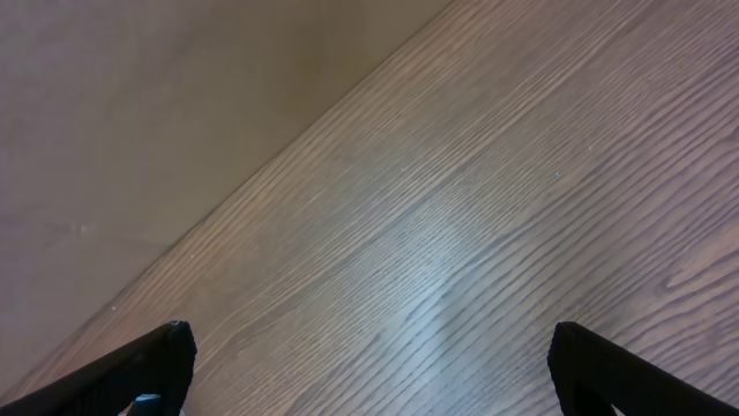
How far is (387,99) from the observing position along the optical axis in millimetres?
457

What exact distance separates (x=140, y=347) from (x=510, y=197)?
0.373 m

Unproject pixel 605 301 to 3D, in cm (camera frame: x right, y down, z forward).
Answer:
(22.2, 8.8, 34.5)

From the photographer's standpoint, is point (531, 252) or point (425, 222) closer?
point (531, 252)

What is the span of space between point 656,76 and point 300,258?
42.3 centimetres

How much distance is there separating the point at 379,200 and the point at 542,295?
194 mm

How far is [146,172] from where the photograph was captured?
378 mm

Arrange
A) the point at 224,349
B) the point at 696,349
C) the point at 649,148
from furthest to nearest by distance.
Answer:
the point at 224,349 > the point at 649,148 > the point at 696,349

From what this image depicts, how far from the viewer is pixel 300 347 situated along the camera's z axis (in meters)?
0.421

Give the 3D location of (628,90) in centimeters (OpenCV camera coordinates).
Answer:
(26.8, -11.8, 37.9)

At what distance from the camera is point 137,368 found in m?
0.074

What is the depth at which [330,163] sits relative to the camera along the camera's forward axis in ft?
1.511

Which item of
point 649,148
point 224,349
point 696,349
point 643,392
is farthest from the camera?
point 224,349

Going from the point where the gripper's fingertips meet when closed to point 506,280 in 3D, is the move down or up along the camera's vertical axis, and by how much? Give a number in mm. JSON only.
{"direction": "down", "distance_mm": 39}

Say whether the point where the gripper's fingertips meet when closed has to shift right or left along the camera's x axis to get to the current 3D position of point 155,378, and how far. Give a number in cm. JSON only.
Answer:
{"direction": "left", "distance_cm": 4.5}

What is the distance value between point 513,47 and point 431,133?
134 millimetres

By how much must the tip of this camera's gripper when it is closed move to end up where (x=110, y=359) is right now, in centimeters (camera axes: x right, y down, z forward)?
(-4.9, -0.6, -2.4)

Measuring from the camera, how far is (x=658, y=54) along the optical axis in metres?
0.378

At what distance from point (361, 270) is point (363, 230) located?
0.150 feet

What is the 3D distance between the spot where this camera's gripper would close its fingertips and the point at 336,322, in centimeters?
33.6

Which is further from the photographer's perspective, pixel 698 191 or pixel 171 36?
pixel 698 191

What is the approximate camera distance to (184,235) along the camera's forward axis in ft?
1.640

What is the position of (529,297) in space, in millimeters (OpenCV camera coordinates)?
(159, 89, 364)

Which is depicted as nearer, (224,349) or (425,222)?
(425,222)

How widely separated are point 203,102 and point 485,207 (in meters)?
0.300

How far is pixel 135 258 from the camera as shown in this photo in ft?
1.557

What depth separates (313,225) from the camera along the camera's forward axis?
1.474ft
